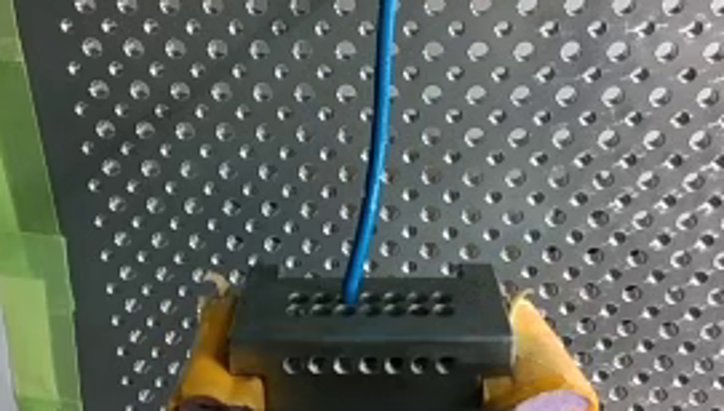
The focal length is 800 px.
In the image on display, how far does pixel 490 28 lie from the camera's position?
0.356m

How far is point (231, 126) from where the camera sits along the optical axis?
0.387 meters

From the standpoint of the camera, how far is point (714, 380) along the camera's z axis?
0.416 meters

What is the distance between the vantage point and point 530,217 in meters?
0.390

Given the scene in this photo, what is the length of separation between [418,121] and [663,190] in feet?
0.391

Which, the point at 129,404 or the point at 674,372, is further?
the point at 129,404

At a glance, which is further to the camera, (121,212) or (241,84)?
(121,212)

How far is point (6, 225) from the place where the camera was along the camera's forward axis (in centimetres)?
42.3

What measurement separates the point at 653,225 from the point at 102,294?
0.286 metres

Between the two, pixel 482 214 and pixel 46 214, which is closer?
pixel 482 214

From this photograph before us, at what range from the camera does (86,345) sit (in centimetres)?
44.9

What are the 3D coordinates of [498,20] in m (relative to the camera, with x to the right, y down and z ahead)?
(0.060, -0.081, 0.354)

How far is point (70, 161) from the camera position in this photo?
404mm

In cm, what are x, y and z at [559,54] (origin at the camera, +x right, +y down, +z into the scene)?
(8.7, -6.7, 35.7)

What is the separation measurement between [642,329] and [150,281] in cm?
25.6

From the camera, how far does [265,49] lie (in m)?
0.370

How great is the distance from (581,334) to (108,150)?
0.842 ft
